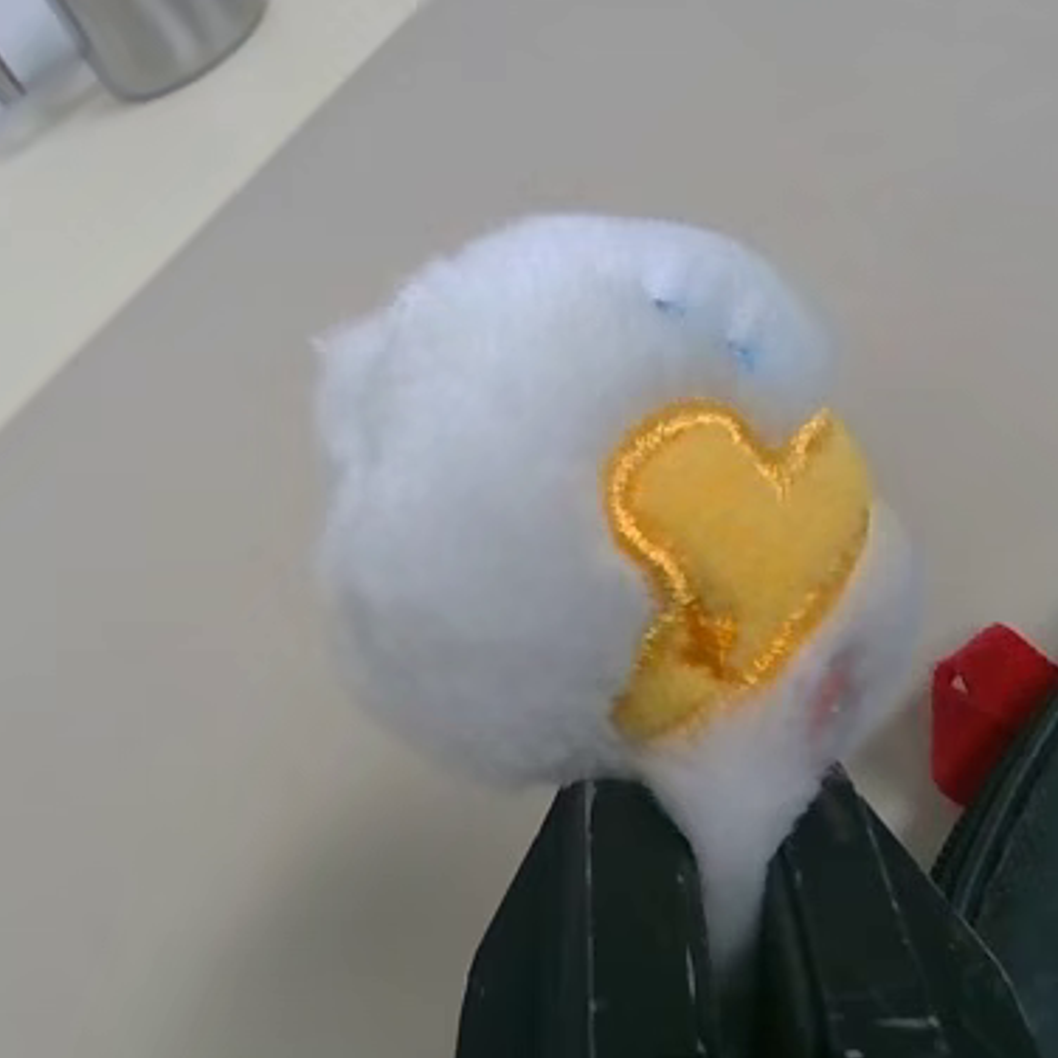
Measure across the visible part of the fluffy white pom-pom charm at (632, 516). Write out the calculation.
Physical size: about 4.5 cm
Edge pixels: (450, 764), (798, 293)
Size in the image = sqrt((798 - 450)^2 + (764 - 293)^2) = 586 px
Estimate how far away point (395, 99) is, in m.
0.379
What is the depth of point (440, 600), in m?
0.077
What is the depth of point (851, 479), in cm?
8.3
